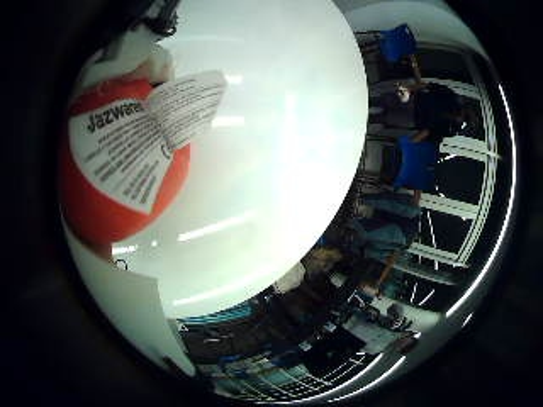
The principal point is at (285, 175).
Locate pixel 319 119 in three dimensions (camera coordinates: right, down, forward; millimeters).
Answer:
(56, -97, 213)

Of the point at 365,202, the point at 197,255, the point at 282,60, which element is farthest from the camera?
the point at 365,202

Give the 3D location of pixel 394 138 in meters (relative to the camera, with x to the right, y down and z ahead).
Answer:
(1.125, -0.379, 1.065)

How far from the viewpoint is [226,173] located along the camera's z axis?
137mm

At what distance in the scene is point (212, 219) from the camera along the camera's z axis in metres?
0.133

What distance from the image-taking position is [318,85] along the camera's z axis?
198mm

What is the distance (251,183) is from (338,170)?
19.9 cm

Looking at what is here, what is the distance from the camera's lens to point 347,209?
1.959 m

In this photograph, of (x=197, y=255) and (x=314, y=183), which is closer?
(x=197, y=255)

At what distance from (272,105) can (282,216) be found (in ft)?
0.539

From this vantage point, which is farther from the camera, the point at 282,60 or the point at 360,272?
the point at 360,272

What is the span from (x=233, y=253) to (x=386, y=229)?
4.351ft

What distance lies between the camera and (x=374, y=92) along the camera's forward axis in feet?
5.473

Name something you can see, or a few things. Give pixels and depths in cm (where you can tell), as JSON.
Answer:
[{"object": "white printed tag", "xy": [150, 122]}, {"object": "white table", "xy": [280, 161], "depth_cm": 17.9}]

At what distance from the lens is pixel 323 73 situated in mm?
201

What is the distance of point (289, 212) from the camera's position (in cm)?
20.6

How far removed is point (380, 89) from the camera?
1610 mm

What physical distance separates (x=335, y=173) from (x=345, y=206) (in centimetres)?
191.9
